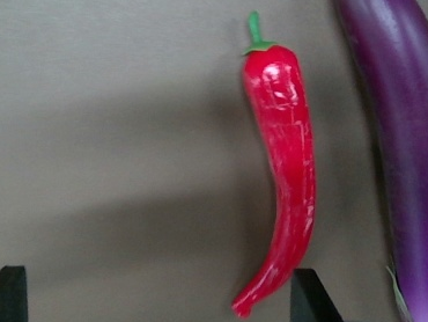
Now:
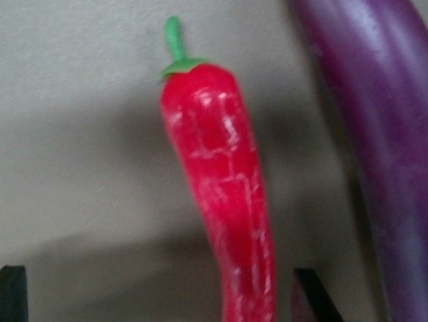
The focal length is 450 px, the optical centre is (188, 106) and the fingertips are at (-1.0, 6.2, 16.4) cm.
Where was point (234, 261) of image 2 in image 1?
[288, 181]
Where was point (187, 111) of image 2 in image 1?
[264, 77]
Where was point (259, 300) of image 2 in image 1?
[304, 209]
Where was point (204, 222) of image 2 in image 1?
[269, 155]
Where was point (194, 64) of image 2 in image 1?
[270, 45]
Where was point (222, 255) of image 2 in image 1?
[280, 177]
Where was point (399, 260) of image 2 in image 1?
[401, 185]
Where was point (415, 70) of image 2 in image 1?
[421, 56]
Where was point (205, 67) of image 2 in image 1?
[277, 47]
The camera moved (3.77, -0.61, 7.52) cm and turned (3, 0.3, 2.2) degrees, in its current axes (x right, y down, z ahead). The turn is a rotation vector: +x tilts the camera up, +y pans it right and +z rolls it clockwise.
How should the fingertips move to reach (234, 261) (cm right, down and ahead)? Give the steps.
Same point in image 1: (288, 181)
Lens distortion: small
Without the rotation = (288, 181) rotated by (-3, -0.3, -2.2) degrees = (290, 201)
Shift in y = 201 - 261 = -60 px
Pixels from centre = 201 - 106 = 95 px
Depth = (focal length * move down - pixels from centre * move ahead) / shift = (450 * (-0.61) - 95 * 7.52) / (-60) = (-274.5 - 714.4) / (-60) = -988.9 / (-60) = 16.5 cm
Right of the camera = (x - centre x) * depth / focal length = (234 - 188) * 16.5 / 450 = 1.7 cm
Down from the camera = (y - centre y) * depth / focal length = (261 - 106) * 16.5 / 450 = 5.7 cm
Offset = (right, down, depth) - fingertips = (1.7, 5.7, 16.5) - (-1.0, 6.2, 16.4) = (2.7, -0.5, 0.1) cm
Between the fingers? maybe
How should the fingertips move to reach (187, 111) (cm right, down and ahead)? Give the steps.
Same point in image 1: (264, 77)
Lens distortion: small
Without the rotation = (264, 77) rotated by (-3, -0.3, -2.2) degrees = (261, 98)
Shift in x = 261 - 187 = 74 px
Pixels from centre = 261 - 188 = 73 px
Depth = (focal length * move right - pixels from centre * move ahead) / shift = (450 * 3.77 - 73 * 7.52) / 74 = (1696.5 - 548.96) / 74 = 1147.54 / 74 = 15.5 cm
Right of the camera = (x - centre x) * depth / focal length = (187 - 188) * 15.5 / 450 = 0.0 cm
Down from the camera = (y - centre y) * depth / focal length = (111 - 106) * 15.5 / 450 = 0.2 cm
Offset = (right, down, depth) - fingertips = (0.0, 0.2, 15.5) - (-1.0, 6.2, 16.4) = (1.0, -6.0, -0.9) cm
Between the fingers? no
